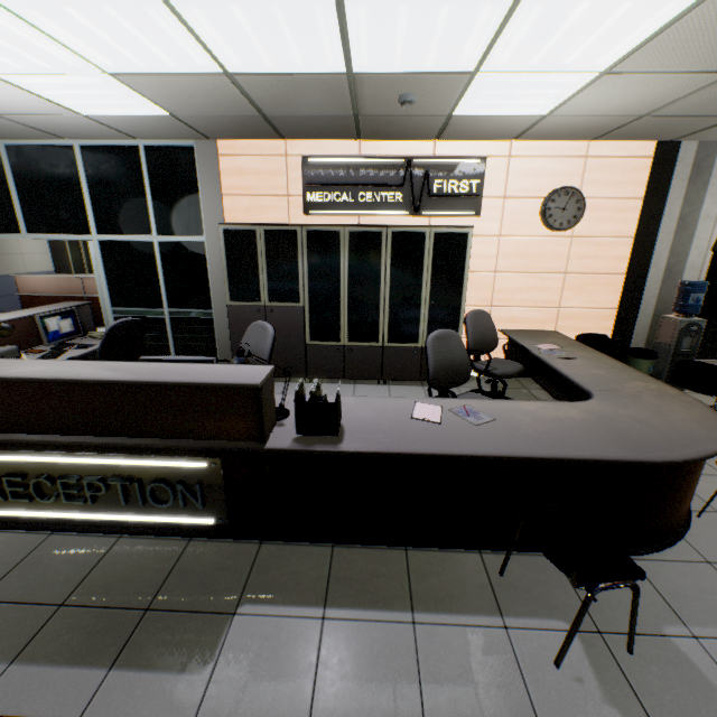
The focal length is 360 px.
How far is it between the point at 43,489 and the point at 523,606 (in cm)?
318

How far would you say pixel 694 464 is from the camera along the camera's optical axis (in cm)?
234

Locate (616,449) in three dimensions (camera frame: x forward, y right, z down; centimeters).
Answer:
(225, 162, 57)

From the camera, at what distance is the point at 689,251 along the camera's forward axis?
5.04 metres

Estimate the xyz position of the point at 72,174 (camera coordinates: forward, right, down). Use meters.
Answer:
(5.09, -4.07, -2.62)

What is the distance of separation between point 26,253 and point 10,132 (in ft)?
21.5

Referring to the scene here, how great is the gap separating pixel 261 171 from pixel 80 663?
519 cm

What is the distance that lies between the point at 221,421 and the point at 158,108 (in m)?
3.53

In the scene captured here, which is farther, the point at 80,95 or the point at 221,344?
the point at 221,344

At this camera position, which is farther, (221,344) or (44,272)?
(44,272)

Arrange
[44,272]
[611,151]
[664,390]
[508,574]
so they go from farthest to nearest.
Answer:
[44,272], [611,151], [664,390], [508,574]

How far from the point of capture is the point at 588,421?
260cm

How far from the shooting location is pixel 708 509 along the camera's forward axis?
287 cm

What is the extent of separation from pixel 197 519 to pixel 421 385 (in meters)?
3.55

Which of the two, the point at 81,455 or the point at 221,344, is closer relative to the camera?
the point at 81,455

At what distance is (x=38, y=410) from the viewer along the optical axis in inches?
89.7

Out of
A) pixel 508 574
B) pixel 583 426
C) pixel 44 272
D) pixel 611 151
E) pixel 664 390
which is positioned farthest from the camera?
pixel 44 272

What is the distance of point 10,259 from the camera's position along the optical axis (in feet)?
30.0

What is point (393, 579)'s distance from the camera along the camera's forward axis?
223 centimetres

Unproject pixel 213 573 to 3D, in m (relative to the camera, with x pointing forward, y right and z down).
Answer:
(2.26, -0.91, 1.35)

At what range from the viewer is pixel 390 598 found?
2109mm

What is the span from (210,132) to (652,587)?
19.9ft

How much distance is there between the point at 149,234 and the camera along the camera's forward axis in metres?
5.30
